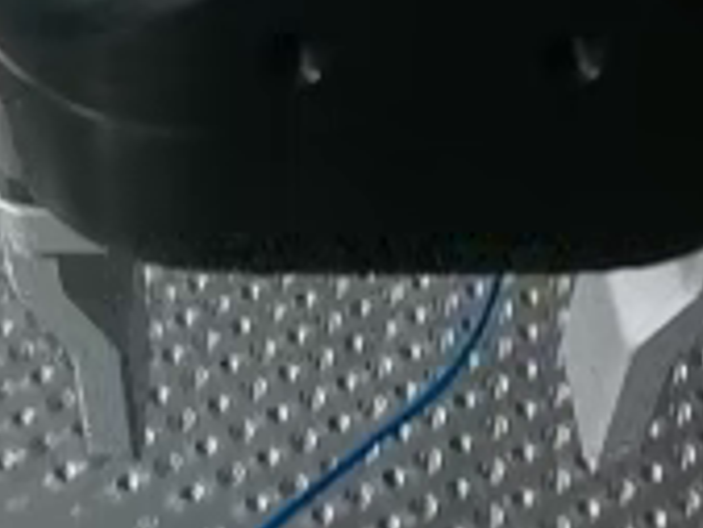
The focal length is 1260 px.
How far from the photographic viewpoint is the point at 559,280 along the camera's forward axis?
0.475m

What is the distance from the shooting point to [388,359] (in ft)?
1.421

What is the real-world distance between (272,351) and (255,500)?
69 mm

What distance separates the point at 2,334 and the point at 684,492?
22.9 cm

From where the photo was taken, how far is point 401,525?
0.375 m

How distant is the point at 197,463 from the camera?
0.387 metres

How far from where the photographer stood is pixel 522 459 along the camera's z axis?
1.337 ft

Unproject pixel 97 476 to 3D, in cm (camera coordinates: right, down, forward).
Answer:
(-7.7, 6.5, 37.8)

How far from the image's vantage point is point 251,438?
0.398m

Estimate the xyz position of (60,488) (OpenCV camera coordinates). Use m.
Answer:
(-0.088, 0.068, 0.373)

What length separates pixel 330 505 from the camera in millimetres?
379

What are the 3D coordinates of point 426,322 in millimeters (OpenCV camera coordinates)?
(26, 21, 450)

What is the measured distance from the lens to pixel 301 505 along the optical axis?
1.232 feet

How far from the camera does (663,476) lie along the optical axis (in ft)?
1.320
